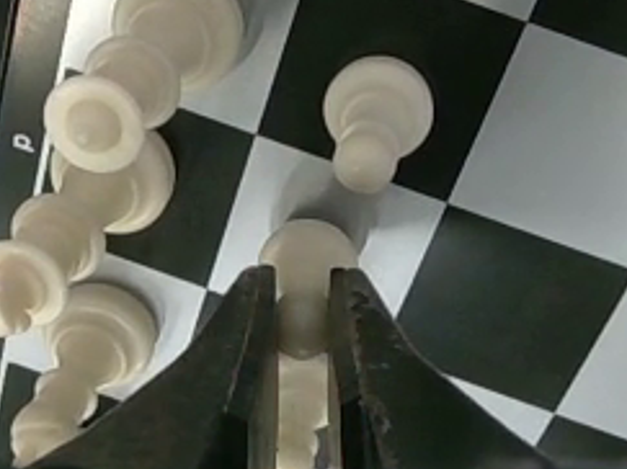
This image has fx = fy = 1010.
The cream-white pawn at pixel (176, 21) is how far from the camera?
about 14 centimetres
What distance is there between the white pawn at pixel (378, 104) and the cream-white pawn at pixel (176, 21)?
about 3 centimetres
